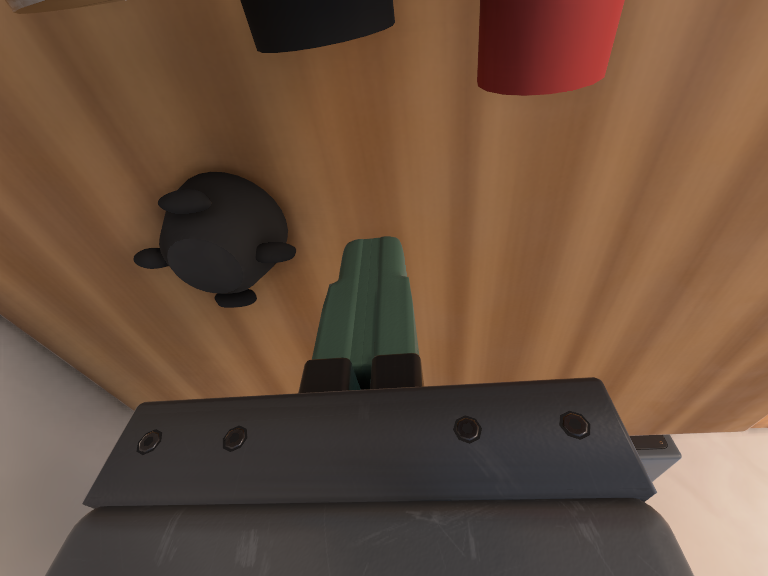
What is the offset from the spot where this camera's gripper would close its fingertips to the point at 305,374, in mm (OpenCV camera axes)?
(-17, 24, -52)

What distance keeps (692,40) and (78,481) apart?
465 millimetres

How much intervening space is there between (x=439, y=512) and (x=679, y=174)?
183mm

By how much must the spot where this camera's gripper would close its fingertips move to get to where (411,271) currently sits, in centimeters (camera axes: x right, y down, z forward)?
(1.7, -0.5, 6.7)

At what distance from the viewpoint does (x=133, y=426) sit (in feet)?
0.228

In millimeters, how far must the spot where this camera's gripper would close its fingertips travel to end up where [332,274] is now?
75

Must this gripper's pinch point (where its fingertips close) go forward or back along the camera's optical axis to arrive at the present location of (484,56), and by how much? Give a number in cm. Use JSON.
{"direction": "back", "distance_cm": 6.2}

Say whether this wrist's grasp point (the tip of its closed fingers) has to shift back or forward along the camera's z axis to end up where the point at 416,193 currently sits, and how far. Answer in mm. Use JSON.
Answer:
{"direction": "forward", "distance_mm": 32}

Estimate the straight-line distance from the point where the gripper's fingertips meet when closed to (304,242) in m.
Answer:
0.071

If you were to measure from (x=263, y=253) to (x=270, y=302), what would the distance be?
0.074 metres

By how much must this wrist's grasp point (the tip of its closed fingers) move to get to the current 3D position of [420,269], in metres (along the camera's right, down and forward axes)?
(0.023, -0.007, 0.065)

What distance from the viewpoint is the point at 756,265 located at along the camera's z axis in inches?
7.46

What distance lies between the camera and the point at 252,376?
0.281 metres

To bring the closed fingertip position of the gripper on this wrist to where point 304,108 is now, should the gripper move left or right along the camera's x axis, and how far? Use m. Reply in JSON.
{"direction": "left", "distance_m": 0.031}

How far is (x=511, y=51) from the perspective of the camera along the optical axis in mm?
64

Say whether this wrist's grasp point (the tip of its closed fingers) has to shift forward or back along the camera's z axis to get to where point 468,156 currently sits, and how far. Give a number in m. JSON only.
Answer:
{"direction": "forward", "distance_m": 0.019}

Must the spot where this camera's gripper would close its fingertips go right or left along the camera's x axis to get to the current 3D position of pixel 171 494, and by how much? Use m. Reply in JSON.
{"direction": "left", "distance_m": 0.035}

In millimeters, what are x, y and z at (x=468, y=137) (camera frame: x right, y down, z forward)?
(36, -64, 145)

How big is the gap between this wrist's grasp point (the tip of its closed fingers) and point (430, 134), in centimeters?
6.6

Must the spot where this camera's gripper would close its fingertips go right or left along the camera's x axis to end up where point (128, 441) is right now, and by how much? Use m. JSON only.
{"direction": "left", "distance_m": 0.049}
